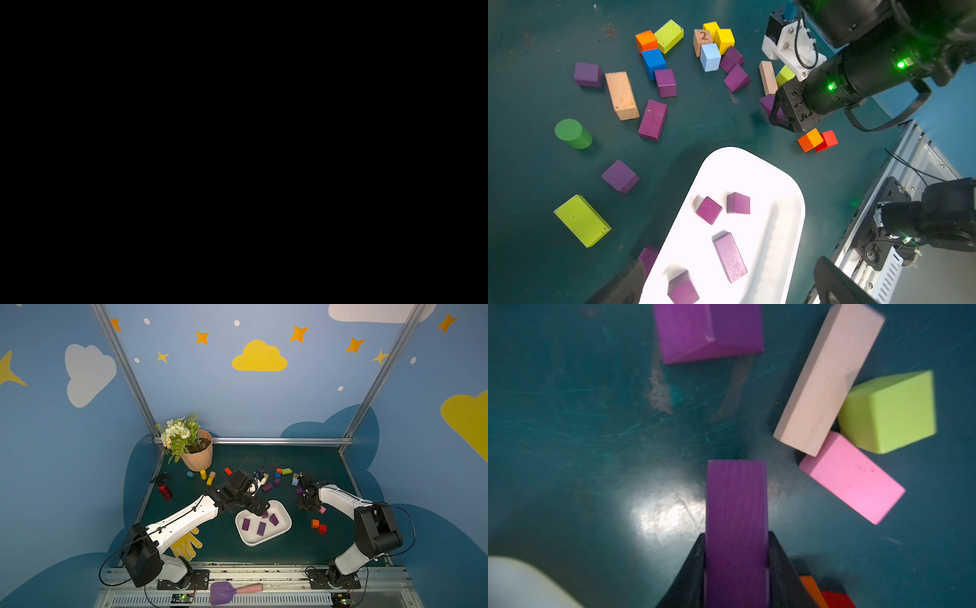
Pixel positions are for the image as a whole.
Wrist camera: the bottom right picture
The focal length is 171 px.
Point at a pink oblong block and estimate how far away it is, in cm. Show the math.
Pixel: (852, 477)
Opposite edges: (836, 495), (868, 458)
Size in the image = sqrt((868 - 836)^2 + (495 - 458)^2) = 49 px
Physical size ≈ 2.8 cm
Distance = focal length * physical size / size in the image = 171 * 2.8 / 49 = 9.8 cm
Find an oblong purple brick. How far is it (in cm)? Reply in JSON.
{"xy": [736, 493], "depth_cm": 8.2}
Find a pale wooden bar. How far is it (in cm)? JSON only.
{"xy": [828, 380], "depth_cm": 9.2}
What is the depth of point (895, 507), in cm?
13.0
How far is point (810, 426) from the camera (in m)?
0.096
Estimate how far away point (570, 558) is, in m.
0.118
